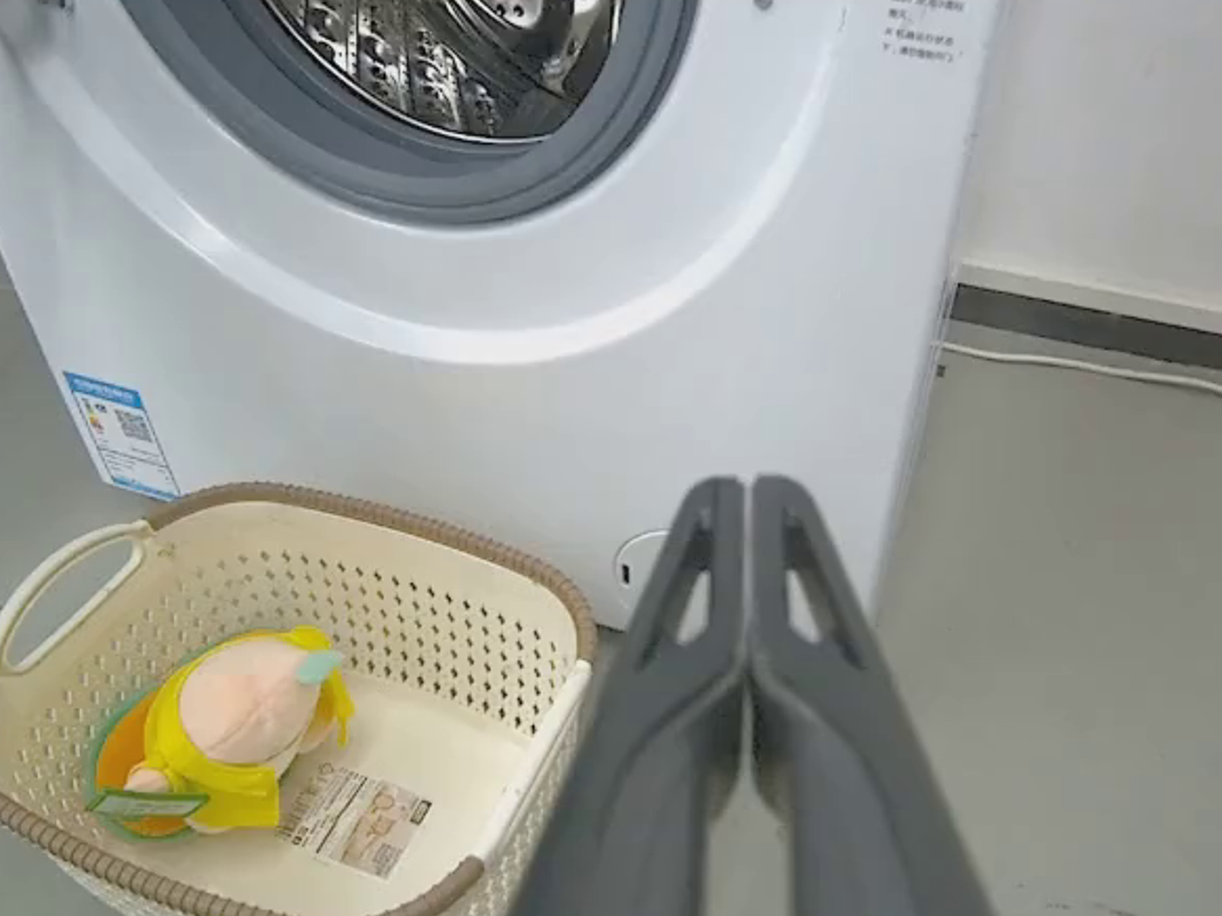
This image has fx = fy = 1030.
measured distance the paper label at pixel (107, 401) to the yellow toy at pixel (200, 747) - 32.9 cm
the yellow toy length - 14.6 cm
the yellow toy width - 9.8 cm
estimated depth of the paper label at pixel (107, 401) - 73.1 cm
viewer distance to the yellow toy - 52.3 cm
